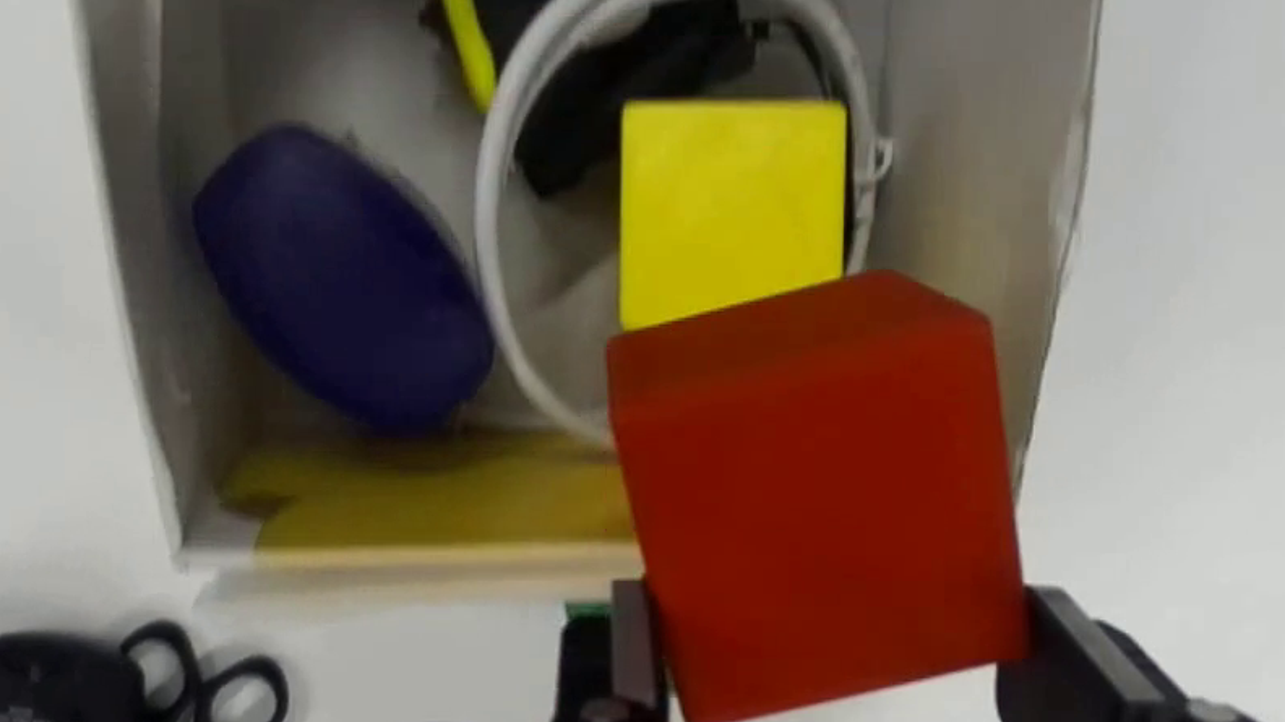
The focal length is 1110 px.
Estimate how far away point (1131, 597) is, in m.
0.363
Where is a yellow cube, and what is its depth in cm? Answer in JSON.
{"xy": [730, 200], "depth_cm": 25.4}
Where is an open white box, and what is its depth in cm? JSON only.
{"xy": [128, 255], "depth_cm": 20.7}
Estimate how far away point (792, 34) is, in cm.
28.1
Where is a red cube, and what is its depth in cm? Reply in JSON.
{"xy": [818, 498], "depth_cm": 15.1}
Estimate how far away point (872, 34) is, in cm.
29.4
